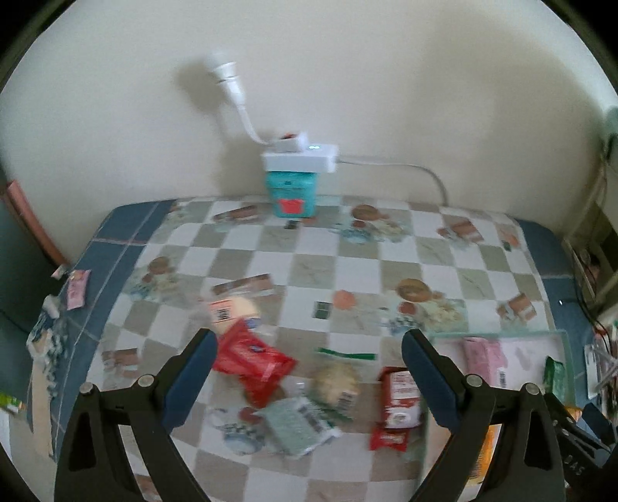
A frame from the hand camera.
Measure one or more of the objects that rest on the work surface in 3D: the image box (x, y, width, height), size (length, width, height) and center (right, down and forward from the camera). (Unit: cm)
1. red snack package: [369, 425, 40, 27], [4.4, 2.8, 1.7], [8.6, 19.8, 18.2] cm

